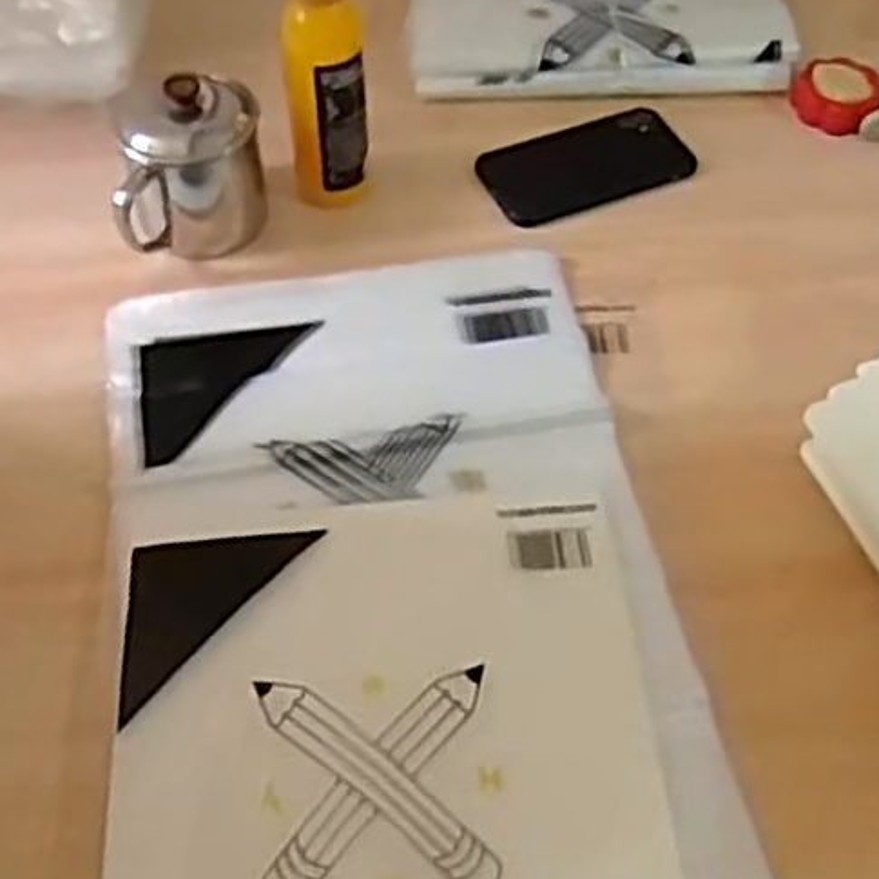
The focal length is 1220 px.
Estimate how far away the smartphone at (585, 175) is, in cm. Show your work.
Edges: (489, 196), (680, 138)
True span across the line of sight ≈ 14.3 cm
Span in pixels = sqrt((680 - 489)^2 + (196 - 138)^2) = 200 px
Depth = focal length * true span / span in pixels = 1220 * 14.3 / 200 = 87.2 cm
